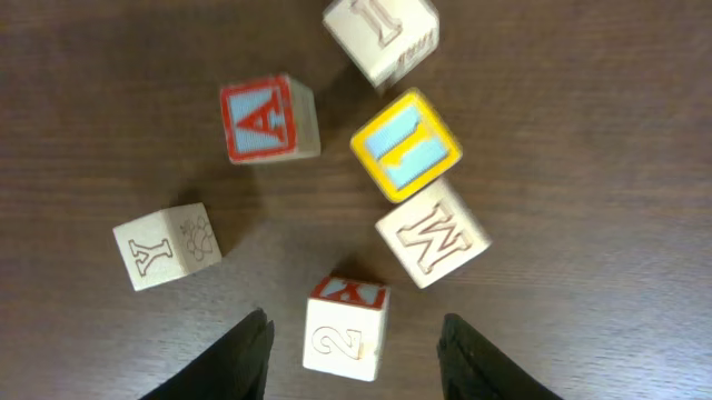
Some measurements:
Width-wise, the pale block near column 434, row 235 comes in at 3 cm.
